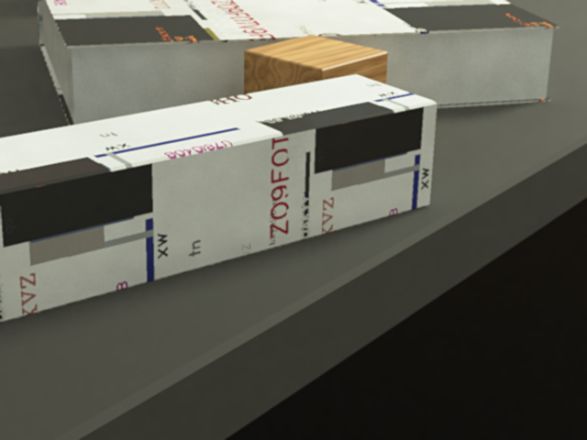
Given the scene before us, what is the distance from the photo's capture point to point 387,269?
371 millimetres

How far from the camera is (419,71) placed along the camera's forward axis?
0.51 metres

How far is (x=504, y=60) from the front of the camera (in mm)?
522

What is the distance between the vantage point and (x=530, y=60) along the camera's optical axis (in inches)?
20.68

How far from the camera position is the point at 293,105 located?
384mm

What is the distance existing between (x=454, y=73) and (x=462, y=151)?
0.213 ft

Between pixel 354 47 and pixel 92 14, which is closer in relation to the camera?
pixel 354 47

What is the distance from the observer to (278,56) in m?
0.44

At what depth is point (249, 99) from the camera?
390 mm

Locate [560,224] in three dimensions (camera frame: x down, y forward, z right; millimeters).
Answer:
(4, 1138, 257)

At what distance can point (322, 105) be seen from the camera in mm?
385

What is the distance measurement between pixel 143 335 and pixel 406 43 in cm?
23.7

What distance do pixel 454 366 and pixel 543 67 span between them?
77.0 centimetres

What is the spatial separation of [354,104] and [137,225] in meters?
0.09

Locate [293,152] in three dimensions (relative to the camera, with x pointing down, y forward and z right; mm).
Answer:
(-21, 362, 0)

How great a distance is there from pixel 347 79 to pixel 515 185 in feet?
0.25

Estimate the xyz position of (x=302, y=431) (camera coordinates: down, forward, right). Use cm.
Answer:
(25.6, 142.8, 1.1)

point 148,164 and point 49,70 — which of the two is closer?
point 148,164

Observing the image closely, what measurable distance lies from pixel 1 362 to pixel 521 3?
52.2 centimetres

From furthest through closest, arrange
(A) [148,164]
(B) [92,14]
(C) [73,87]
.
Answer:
(B) [92,14] → (C) [73,87] → (A) [148,164]

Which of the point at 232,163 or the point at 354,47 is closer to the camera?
the point at 232,163

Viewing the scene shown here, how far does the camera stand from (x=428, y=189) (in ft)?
1.33

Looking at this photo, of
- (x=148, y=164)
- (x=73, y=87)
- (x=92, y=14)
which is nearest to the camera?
(x=148, y=164)
